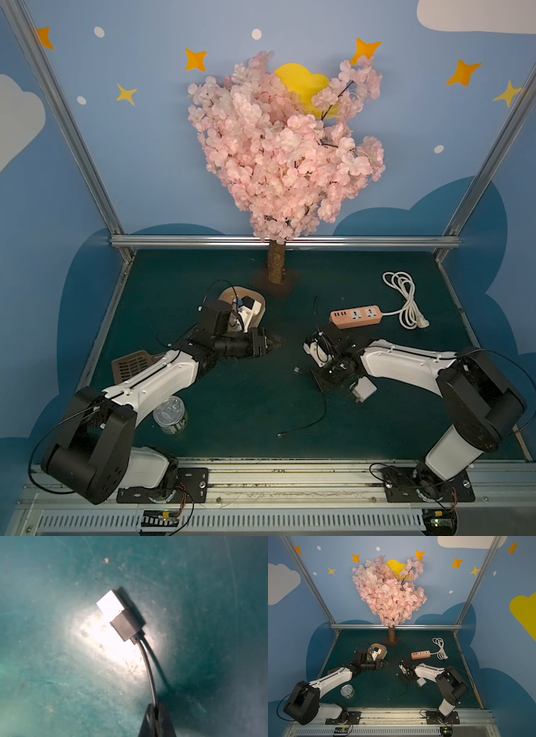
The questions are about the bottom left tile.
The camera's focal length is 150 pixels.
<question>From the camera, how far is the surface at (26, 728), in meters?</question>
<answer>0.151 m</answer>
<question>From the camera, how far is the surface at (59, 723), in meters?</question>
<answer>0.135 m</answer>
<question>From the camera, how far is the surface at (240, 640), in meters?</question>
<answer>0.073 m</answer>
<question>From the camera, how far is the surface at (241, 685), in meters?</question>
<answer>0.078 m</answer>
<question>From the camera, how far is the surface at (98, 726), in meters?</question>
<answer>0.121 m</answer>
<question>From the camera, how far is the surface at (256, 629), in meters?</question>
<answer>0.069 m</answer>
